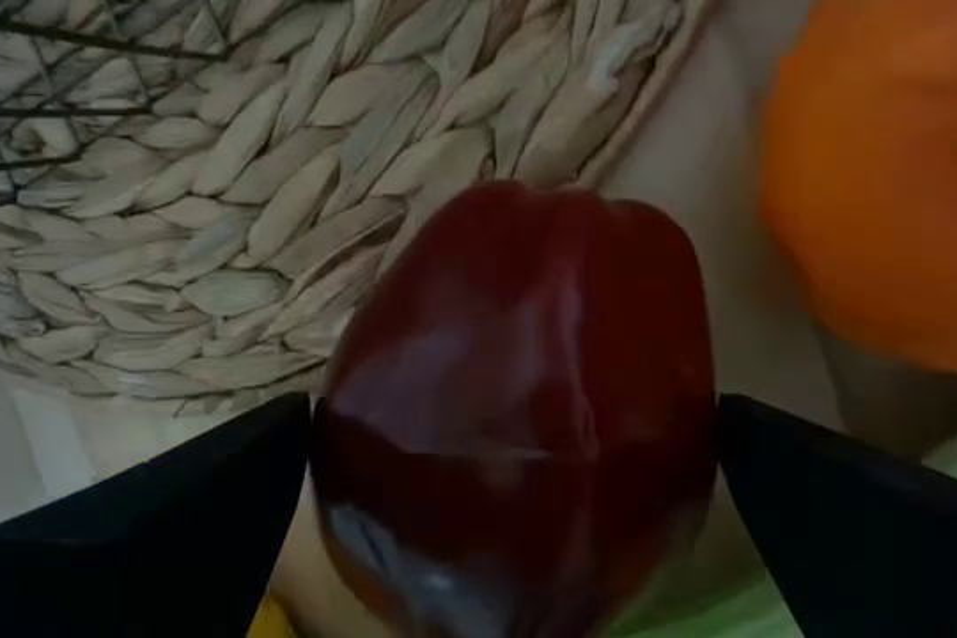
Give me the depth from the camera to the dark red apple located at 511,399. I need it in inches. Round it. 3
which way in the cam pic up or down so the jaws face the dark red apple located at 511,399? up
